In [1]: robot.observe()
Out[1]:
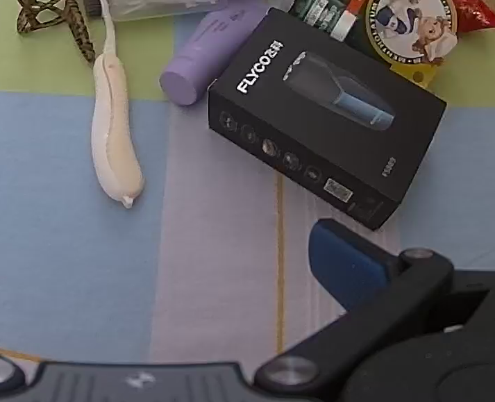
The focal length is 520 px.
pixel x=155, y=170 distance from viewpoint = 318 mm
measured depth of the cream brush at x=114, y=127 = 308 mm
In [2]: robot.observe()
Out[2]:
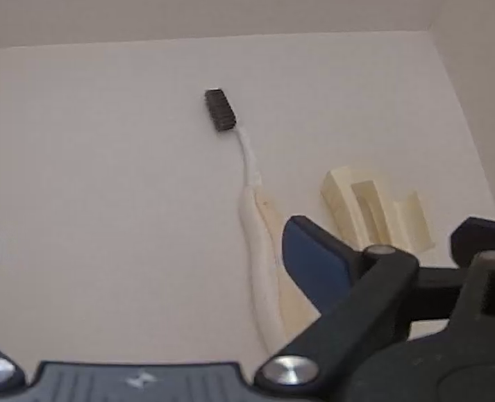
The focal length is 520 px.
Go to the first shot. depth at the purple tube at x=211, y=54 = 323 mm
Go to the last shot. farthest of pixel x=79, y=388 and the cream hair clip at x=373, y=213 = The cream hair clip at x=373, y=213
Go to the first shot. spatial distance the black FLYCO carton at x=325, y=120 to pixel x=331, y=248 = 171 mm
